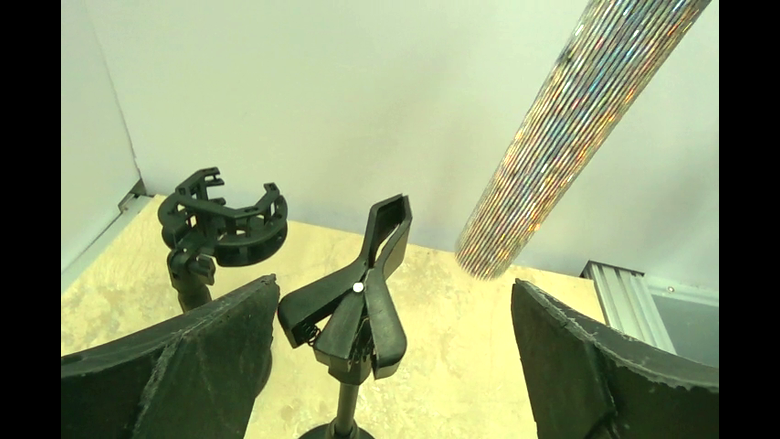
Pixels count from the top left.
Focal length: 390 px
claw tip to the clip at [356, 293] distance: 2 centimetres
